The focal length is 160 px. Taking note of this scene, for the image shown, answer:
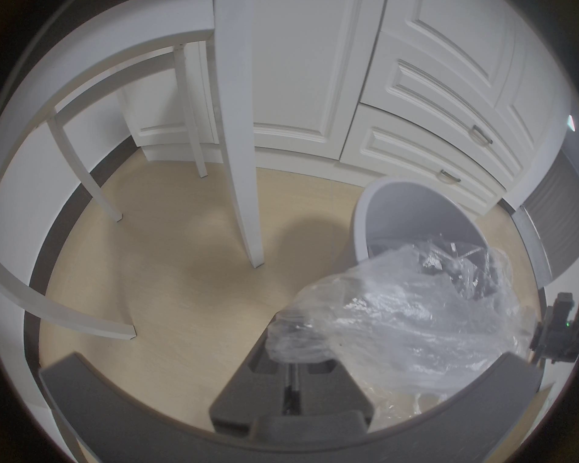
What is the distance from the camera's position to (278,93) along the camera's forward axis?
1.011ft

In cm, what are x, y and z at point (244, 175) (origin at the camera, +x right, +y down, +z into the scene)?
(-4.4, -5.4, 14.5)

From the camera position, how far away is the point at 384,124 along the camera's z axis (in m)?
0.321

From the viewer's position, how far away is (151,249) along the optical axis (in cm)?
32.0

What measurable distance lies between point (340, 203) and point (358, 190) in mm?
109

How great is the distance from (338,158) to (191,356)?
0.604 m

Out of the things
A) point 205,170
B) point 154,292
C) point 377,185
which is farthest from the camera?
point 205,170

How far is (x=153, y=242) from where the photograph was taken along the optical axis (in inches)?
13.05

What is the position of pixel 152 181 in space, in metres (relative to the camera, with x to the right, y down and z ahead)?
(-0.503, -0.185, 0.451)

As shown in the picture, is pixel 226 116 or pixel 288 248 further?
pixel 288 248

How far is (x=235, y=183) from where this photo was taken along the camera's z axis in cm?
14.5

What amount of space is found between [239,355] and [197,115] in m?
0.613

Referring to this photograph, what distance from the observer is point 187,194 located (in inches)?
16.81

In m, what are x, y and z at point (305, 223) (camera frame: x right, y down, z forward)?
(0.042, -0.020, 0.408)

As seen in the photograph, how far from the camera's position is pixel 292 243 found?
37.2 cm

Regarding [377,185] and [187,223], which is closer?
[377,185]

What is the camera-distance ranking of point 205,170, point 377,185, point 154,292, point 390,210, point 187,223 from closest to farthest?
point 377,185
point 390,210
point 154,292
point 187,223
point 205,170

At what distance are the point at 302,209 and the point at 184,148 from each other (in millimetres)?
490

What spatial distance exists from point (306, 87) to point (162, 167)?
0.594 meters

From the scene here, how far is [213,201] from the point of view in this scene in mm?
422

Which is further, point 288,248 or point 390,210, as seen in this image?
point 288,248

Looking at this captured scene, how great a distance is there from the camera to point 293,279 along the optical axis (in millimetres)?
325

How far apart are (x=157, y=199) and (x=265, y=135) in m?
0.395
